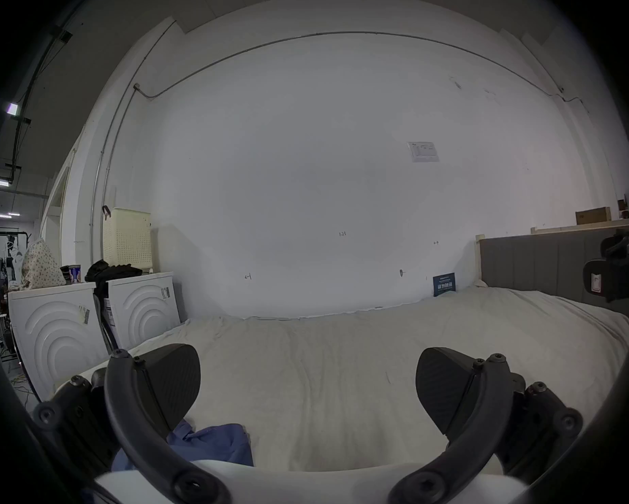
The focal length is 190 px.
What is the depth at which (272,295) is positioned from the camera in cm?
120.2

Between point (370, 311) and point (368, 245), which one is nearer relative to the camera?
point (370, 311)

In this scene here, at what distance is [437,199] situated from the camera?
1.095 meters

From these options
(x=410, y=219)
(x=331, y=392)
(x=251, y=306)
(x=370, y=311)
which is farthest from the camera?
(x=251, y=306)

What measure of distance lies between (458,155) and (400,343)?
1.381m

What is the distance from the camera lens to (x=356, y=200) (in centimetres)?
115.0

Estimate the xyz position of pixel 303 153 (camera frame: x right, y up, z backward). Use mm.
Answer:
(-73, 653, -1178)

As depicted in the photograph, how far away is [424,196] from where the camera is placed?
1106 millimetres

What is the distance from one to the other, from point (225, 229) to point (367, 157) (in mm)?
1076

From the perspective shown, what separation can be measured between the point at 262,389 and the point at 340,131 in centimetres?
143.2

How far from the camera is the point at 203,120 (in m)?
1.262

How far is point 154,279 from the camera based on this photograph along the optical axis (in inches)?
38.66

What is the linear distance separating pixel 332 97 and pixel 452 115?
1.002 m

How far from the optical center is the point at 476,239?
101.3 centimetres

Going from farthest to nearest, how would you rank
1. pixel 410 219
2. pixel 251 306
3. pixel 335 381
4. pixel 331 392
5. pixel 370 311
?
1. pixel 251 306
2. pixel 410 219
3. pixel 370 311
4. pixel 335 381
5. pixel 331 392

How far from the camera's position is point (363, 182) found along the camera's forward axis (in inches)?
45.04

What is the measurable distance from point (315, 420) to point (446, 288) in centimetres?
116.5

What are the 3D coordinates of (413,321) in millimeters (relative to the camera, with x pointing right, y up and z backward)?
(440, -307, -755)

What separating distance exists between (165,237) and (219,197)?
0.627 meters

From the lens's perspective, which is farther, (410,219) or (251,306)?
(251,306)

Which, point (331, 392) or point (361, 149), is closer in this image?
point (331, 392)

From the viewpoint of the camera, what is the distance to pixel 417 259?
1.113 metres

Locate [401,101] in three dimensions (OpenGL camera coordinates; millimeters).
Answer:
(684, 1159, -1104)
